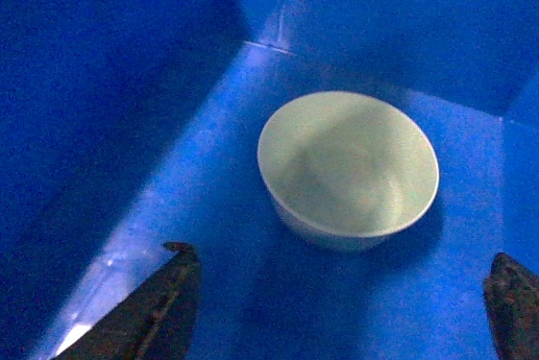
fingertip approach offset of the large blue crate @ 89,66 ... 0.192m
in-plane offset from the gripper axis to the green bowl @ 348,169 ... right 0.021m, down 0.091m
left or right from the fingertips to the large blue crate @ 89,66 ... left
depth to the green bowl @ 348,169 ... 0.320m
